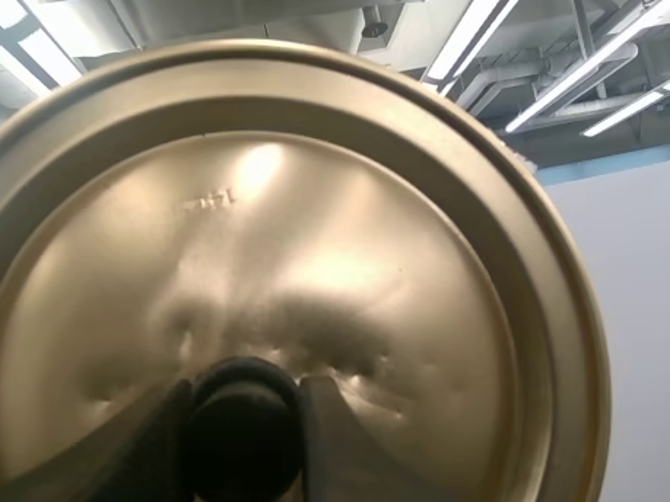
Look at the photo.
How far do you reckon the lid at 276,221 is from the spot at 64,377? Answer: Approx. 6.7cm
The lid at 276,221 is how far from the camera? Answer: Approx. 14.8cm
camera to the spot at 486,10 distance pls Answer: Approx. 247.2cm
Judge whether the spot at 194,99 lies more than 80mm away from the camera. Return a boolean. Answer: True
